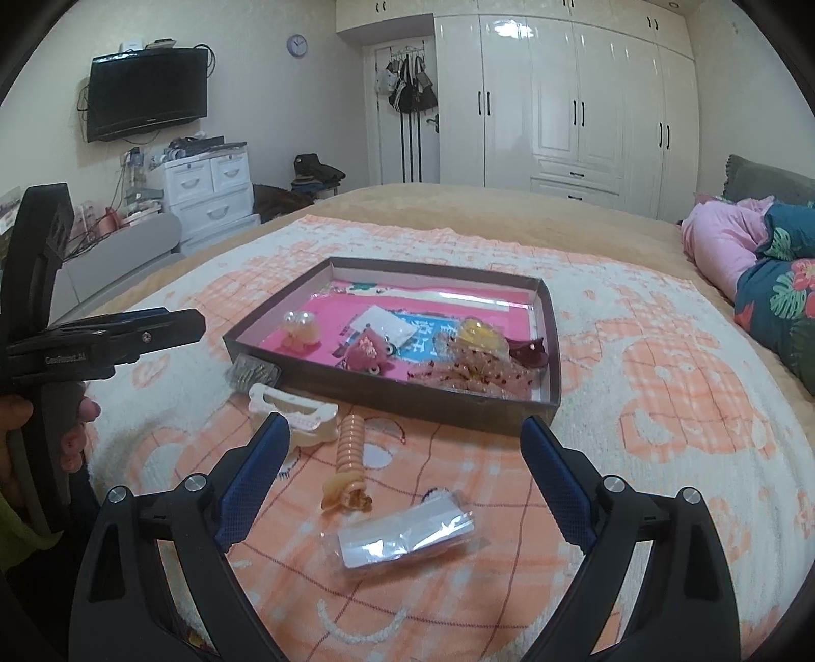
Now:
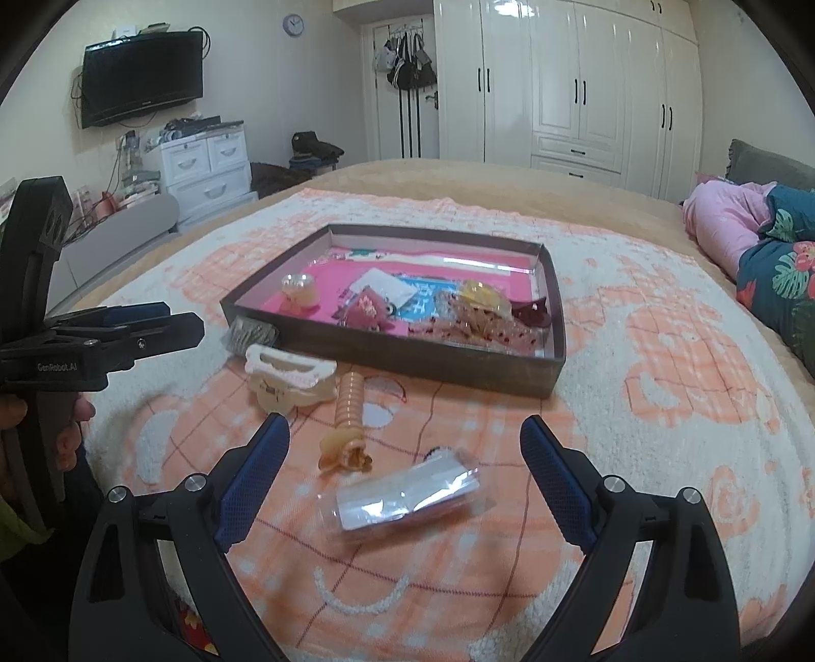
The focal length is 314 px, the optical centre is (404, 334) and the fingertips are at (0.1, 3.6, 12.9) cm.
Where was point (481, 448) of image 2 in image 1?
[477, 490]
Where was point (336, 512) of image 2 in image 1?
[338, 551]
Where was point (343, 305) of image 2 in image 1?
[344, 343]
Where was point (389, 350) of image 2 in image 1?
[389, 393]
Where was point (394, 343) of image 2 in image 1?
[393, 387]
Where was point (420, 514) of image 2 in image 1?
[418, 553]
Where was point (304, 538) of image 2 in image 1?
[308, 572]
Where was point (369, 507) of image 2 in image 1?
[369, 547]
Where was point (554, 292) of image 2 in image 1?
[552, 330]
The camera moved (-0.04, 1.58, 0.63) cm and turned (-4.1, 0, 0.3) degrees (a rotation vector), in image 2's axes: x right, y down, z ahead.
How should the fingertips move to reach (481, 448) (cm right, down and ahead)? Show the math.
Same point in image 1: (477, 490)
Lens distortion: too large to triangulate
Estimated depth ≈ 17.9 cm
Right of the camera ≈ 4.7 cm
Down from the camera ≈ 7.0 cm
Offset = (right, down, depth) − fingertips = (4.7, 7.0, 17.9) − (0.1, 3.6, 12.9) = (4.6, 3.4, 5.0) cm
Would the fingertips close on that exact spot? no
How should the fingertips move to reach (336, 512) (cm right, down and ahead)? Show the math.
Same point in image 1: (338, 551)
Lens distortion: too large to triangulate
Estimated depth ≈ 13.5 cm
Right of the camera ≈ -3.4 cm
Down from the camera ≈ 8.8 cm
Offset = (right, down, depth) − fingertips = (-3.4, 8.8, 13.5) − (0.1, 3.6, 12.9) = (-3.5, 5.2, 0.6) cm
Would the fingertips close on that exact spot? no
